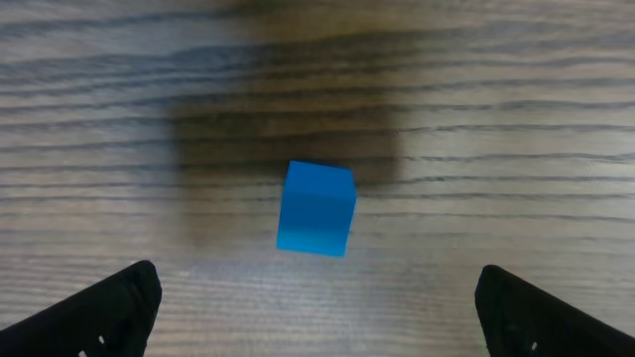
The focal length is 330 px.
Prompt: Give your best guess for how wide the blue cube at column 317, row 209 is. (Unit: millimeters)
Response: 25 mm

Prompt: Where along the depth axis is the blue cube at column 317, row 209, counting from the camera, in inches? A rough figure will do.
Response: 4 in

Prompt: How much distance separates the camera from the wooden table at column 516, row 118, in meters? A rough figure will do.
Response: 0.12 m

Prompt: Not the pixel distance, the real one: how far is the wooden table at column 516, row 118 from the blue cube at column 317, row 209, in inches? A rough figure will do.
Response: 3 in

